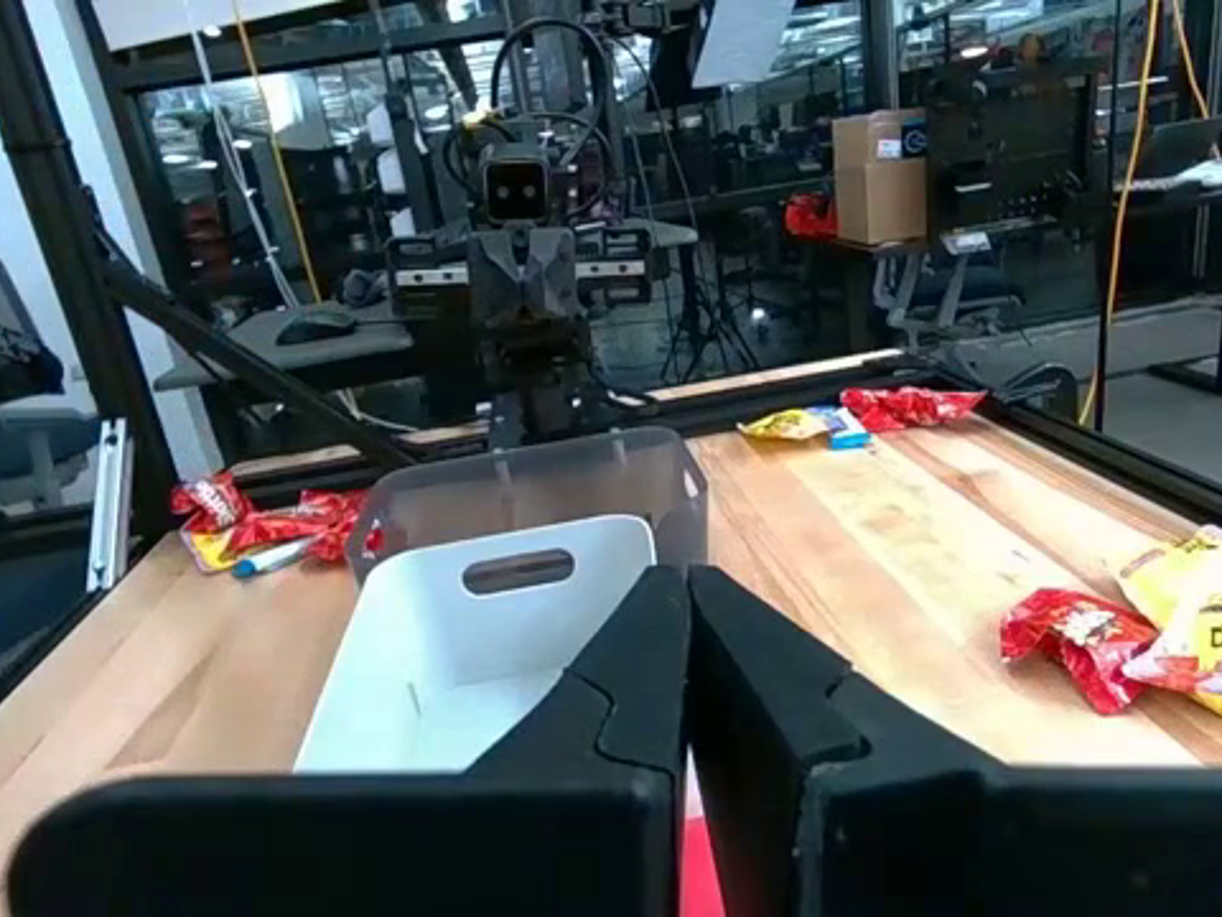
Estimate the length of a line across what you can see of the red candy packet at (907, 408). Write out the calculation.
Physical size ≈ 10.2 cm
Endpoints: (852, 411), (974, 406)
Size in the image = √((974 − 852)² + (411 − 406)²) = 122 px
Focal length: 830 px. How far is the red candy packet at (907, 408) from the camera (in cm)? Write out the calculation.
Distance = focal length × physical size / size in the image = 830 × 10.2 / 122 = 69.4 cm
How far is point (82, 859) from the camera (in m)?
0.035
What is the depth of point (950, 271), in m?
3.149
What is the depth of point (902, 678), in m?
0.394
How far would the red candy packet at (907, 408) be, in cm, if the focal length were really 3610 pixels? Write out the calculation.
Distance = focal length × physical size / size in the image = 3610 × 10.2 / 122 = 301.8 cm
